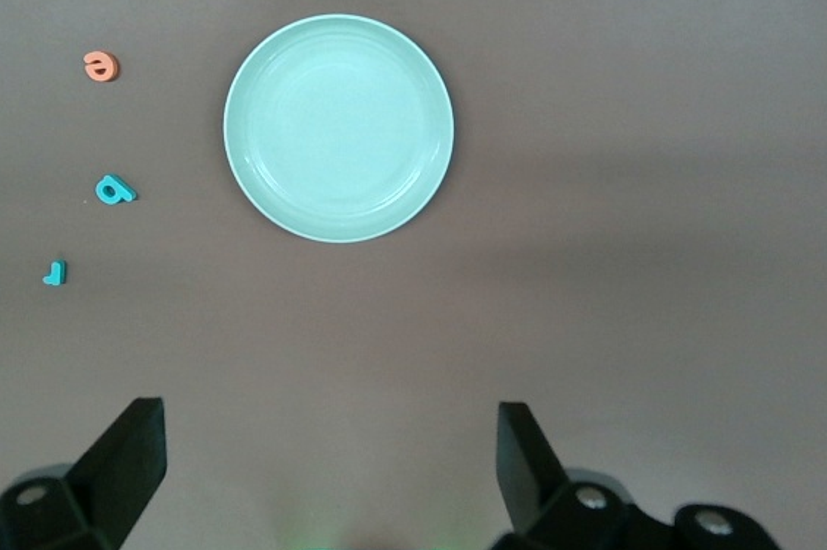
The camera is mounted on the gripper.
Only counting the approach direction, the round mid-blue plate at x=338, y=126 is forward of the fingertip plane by 355 mm.
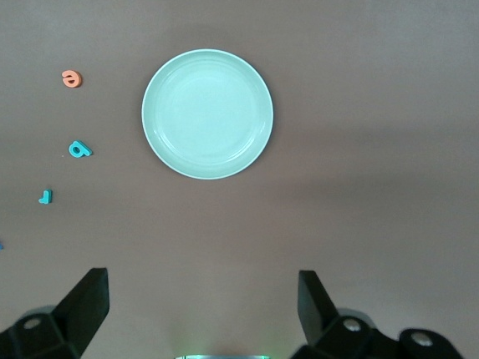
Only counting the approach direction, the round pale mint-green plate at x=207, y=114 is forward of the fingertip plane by 355 mm.
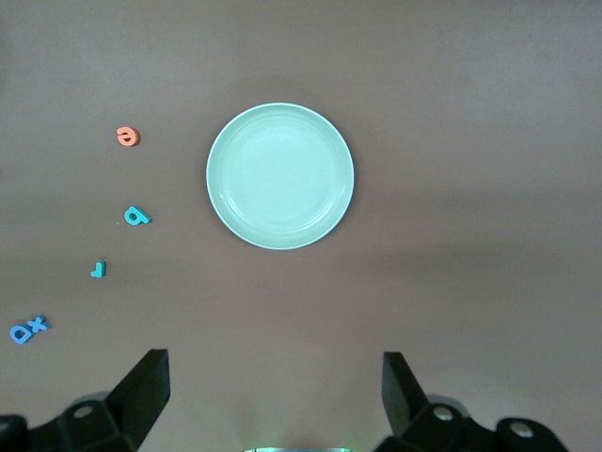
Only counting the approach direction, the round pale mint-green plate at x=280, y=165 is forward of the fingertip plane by 353 mm.
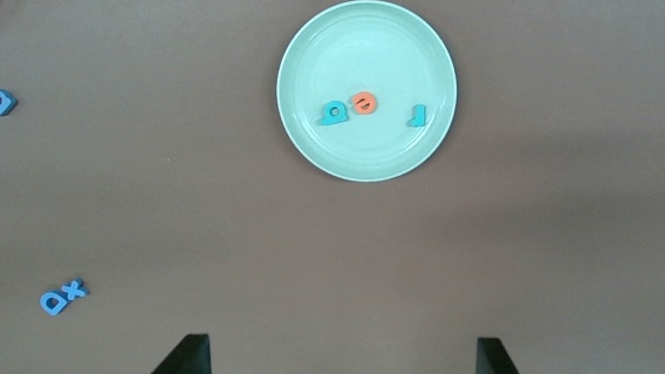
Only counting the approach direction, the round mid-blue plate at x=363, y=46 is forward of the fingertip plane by 359 mm.
